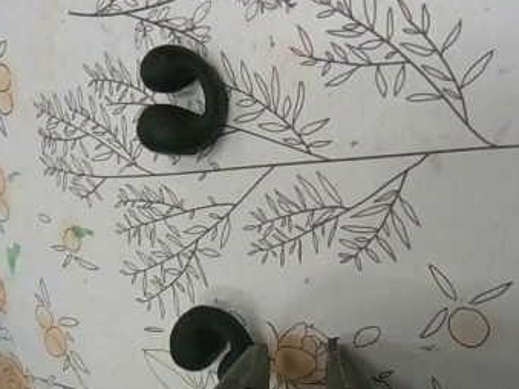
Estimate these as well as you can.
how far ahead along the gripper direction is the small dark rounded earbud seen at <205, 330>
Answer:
It's 1.4 cm.
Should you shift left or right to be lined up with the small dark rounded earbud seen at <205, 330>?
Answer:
It's left for the small dark rounded earbud seen at <205, 330>.
